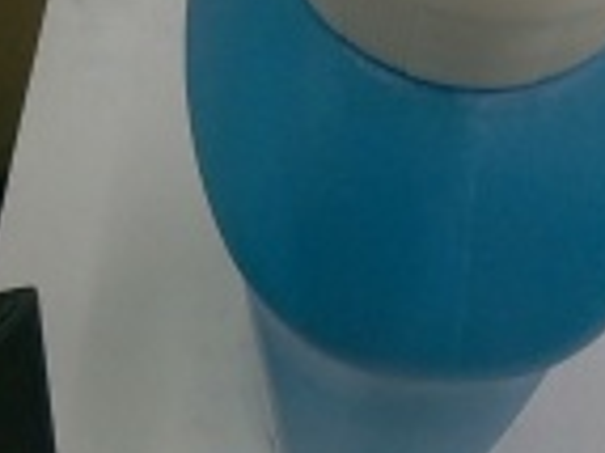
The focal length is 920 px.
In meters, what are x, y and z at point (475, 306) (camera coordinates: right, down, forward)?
(0.016, 0.007, 0.084)

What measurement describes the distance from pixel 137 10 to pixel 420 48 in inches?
9.09

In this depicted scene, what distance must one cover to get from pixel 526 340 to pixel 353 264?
0.018 metres

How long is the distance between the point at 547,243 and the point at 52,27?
0.767ft

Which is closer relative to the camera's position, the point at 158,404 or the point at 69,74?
the point at 158,404

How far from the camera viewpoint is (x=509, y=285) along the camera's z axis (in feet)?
0.272

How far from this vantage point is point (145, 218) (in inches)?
10.30

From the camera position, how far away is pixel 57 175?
0.267m

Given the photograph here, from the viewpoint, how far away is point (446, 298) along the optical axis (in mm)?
83

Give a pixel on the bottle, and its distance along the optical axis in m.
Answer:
[442, 222], 0.080 m

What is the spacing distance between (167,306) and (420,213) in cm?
17.9

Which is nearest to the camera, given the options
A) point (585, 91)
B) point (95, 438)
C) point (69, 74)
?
point (585, 91)

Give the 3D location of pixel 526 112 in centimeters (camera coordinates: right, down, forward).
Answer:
(1.9, -1.0, 7.7)

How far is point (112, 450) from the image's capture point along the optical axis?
0.777ft

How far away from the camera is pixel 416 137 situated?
0.077 m

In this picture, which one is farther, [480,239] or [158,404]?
[158,404]

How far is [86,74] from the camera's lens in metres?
0.280

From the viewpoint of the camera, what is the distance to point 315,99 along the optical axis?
0.079 metres
